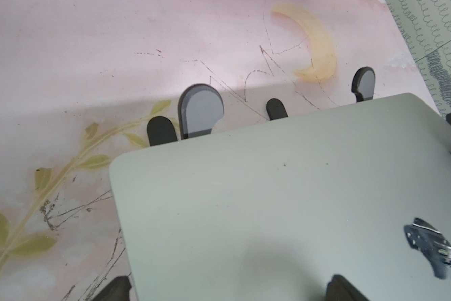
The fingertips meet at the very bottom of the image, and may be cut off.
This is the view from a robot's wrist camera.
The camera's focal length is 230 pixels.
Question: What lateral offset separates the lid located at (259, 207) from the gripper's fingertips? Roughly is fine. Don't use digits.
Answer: right sixteen millimetres

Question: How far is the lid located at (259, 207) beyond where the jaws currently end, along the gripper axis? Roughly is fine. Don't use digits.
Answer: thirty-three millimetres

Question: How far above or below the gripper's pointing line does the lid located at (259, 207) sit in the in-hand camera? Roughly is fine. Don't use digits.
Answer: up thirteen millimetres

